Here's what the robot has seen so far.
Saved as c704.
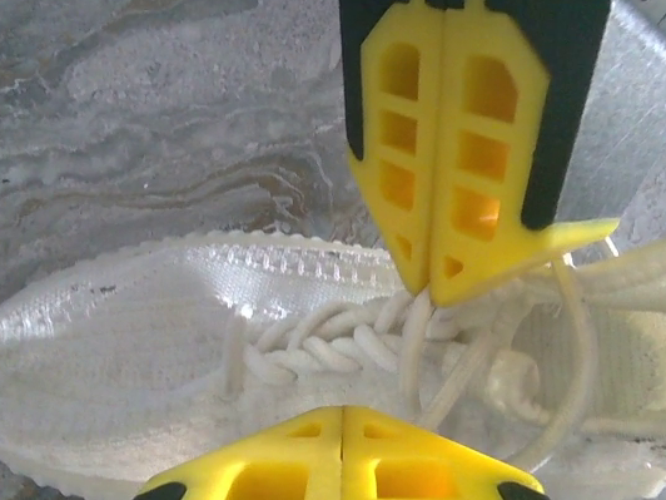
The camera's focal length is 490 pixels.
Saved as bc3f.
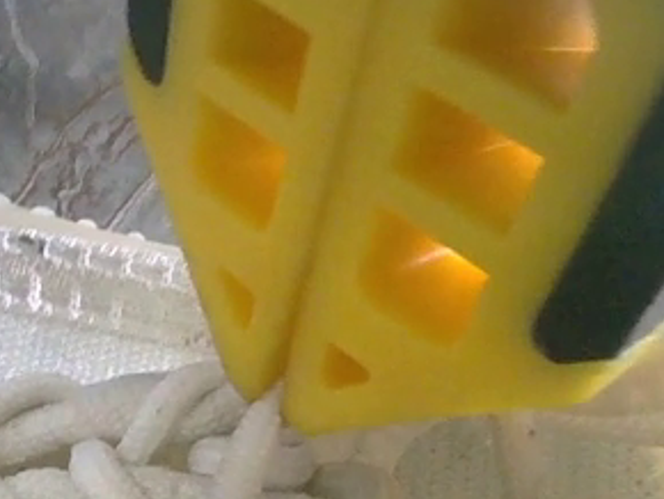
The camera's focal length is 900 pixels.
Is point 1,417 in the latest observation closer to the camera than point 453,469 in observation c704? No.
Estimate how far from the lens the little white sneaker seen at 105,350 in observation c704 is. 162 mm.
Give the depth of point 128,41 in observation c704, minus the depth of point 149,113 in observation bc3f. 161 mm.
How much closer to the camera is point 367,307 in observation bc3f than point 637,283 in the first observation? 37 mm.
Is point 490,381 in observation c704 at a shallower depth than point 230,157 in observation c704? Yes.
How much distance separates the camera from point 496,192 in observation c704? 86 mm.
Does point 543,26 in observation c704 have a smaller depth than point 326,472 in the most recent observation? Yes.
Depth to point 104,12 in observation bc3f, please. 174 mm.
